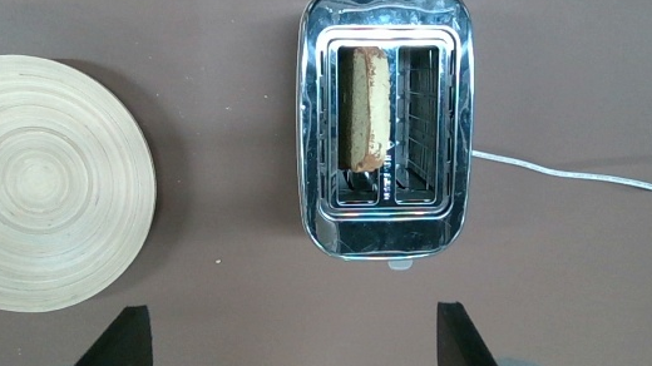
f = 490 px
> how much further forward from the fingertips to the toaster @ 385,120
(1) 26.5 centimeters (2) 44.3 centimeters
(1) 26.5 centimeters
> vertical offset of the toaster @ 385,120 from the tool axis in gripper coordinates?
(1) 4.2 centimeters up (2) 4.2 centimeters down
(1) 4.2 centimeters up
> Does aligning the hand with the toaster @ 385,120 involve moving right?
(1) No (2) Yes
(2) Yes
